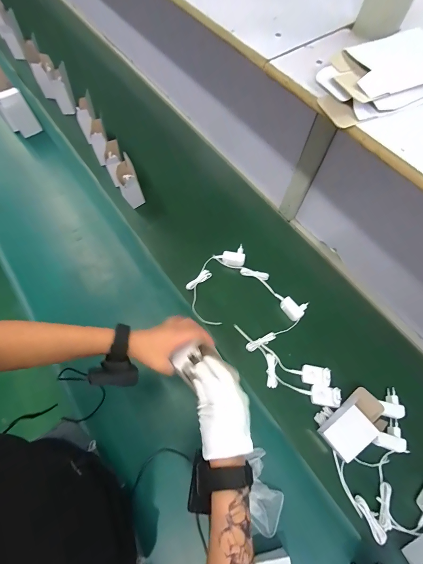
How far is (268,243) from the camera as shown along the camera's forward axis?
3.034 feet

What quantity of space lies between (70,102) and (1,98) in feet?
0.838

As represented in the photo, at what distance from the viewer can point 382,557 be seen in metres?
0.485

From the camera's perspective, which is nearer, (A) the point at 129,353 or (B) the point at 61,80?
(A) the point at 129,353

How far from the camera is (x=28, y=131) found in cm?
94.7

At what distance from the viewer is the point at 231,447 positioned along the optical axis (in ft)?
1.109

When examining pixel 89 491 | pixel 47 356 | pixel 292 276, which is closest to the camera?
pixel 47 356

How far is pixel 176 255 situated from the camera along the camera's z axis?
3.807 ft

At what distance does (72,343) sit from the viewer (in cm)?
39.6

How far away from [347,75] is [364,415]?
1.930 feet

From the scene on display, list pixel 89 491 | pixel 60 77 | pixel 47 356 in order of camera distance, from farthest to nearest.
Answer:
pixel 60 77
pixel 89 491
pixel 47 356

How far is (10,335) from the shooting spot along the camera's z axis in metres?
0.355

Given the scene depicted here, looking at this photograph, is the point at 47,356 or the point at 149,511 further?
the point at 149,511

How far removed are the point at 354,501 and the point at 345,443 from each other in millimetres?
116

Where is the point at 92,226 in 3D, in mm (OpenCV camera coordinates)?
(-348, -163, 781)

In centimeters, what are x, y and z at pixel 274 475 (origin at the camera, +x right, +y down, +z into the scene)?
(14.8, 45.5, 62.5)

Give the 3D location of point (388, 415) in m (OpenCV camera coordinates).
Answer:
(0.380, 0.288, 0.573)

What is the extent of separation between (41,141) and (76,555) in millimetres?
1172

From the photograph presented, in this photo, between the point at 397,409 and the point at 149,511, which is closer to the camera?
the point at 149,511

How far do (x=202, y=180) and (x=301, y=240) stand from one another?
17.91 inches

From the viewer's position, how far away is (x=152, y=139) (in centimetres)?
96.1

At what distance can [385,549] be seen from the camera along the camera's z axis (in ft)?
1.625

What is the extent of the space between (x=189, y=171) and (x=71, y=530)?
1006 mm
